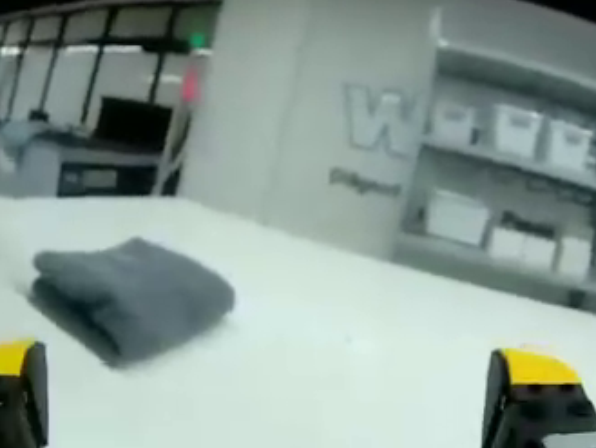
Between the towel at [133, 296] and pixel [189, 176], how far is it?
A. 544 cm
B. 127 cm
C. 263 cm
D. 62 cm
C.
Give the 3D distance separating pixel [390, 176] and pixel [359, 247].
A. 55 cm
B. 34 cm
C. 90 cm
A.
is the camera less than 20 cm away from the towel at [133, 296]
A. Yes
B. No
B.
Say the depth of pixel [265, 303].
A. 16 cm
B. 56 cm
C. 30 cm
B.
